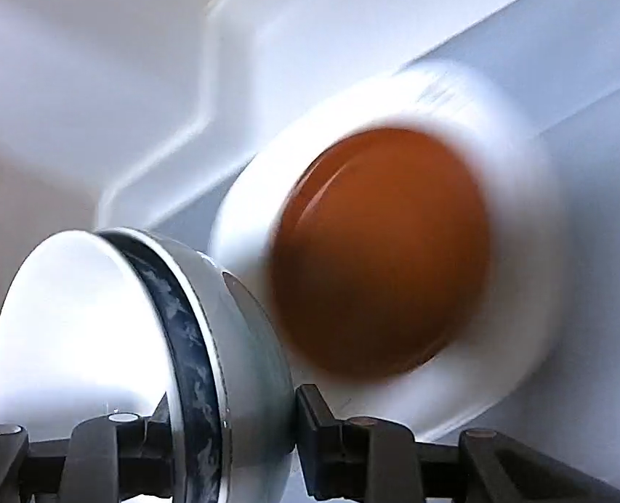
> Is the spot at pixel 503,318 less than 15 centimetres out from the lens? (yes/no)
no
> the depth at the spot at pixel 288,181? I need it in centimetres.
Estimated at 35.6 centimetres.
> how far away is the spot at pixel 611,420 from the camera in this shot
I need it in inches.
Roughly 8.1 inches from the viewpoint.
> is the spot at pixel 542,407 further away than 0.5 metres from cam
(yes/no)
no
